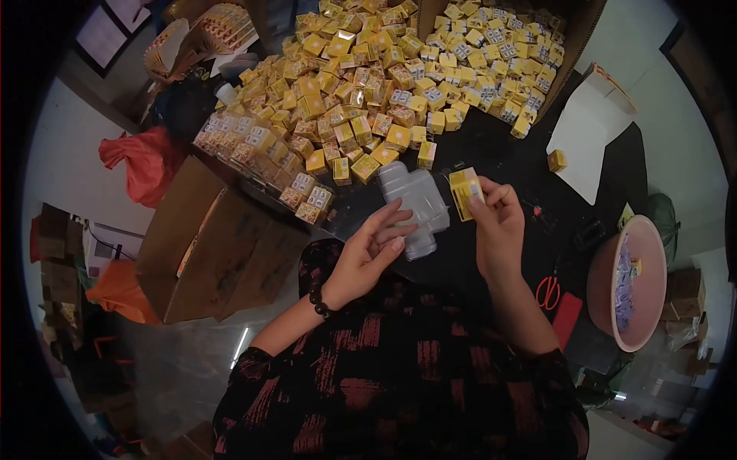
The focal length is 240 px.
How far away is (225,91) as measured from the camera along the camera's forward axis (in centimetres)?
52.5

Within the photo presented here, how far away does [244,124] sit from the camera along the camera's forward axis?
14.68 inches

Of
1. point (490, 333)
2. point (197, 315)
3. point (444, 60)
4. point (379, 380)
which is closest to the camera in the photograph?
point (379, 380)

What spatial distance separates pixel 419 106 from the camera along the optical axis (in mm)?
469

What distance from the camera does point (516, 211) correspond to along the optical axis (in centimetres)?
25.6

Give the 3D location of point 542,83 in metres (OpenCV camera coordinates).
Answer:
(0.423, -0.391, 0.437)

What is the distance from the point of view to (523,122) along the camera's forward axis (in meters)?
0.488

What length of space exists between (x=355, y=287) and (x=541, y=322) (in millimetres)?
272

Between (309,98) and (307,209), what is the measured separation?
245mm

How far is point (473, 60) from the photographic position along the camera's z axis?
44.9 centimetres

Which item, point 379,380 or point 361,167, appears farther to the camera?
point 361,167

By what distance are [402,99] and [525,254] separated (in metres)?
0.451

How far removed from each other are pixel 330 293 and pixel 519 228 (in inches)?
9.92

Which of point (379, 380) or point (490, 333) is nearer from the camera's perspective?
point (379, 380)

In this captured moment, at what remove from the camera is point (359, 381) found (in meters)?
0.218

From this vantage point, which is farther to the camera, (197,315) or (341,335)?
(197,315)

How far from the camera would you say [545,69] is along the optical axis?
0.416m

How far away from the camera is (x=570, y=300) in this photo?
16.77 inches

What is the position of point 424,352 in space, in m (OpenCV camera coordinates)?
(0.045, 0.140, 0.241)

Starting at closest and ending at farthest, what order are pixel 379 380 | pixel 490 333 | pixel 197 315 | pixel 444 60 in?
pixel 379 380, pixel 490 333, pixel 444 60, pixel 197 315

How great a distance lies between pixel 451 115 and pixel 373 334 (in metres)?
0.500

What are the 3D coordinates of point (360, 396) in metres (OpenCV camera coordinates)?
(-0.026, 0.178, 0.205)

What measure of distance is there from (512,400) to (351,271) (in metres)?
0.243
